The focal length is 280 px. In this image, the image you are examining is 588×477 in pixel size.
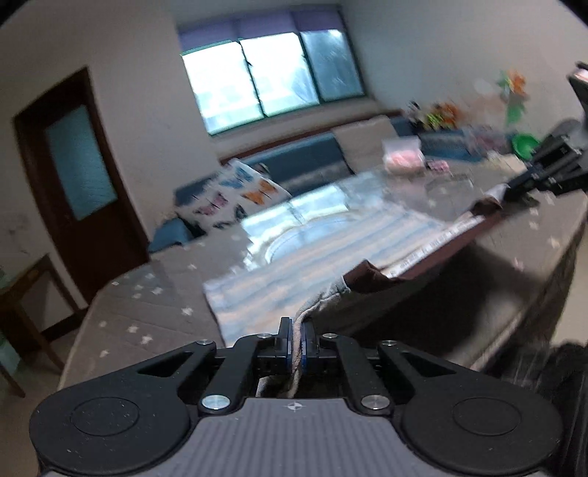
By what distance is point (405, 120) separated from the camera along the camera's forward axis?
2.259 metres

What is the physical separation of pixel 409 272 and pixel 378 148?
224.0 centimetres

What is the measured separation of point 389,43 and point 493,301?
119.88 inches

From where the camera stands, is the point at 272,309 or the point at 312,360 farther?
the point at 272,309

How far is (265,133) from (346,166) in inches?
37.01

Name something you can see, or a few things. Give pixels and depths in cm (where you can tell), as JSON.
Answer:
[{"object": "round table", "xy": [147, 305], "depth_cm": 49.9}, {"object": "light blue striped shirt", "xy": [294, 264], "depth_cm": 47.1}, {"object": "brown collar", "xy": [434, 253], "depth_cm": 16.7}, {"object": "wooden side table", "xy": [18, 305]}, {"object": "dark door", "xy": [74, 176], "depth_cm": 183.4}]

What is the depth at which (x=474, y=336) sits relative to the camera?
9.15 inches

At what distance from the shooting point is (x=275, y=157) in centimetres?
202.7

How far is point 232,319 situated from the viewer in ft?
1.225

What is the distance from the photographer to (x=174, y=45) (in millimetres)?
1530

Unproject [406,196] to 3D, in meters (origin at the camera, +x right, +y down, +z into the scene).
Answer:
(0.260, -0.145, 0.600)

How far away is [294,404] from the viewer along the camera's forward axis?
0.061 m

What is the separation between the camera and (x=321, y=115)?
8.795 feet

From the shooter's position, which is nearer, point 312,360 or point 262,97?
point 312,360

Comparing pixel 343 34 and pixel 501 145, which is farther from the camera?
pixel 343 34

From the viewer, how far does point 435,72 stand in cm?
185.4

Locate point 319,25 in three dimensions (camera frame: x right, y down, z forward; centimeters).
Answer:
(27.5, -276.4, 236.3)

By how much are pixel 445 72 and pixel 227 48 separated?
2.193 metres
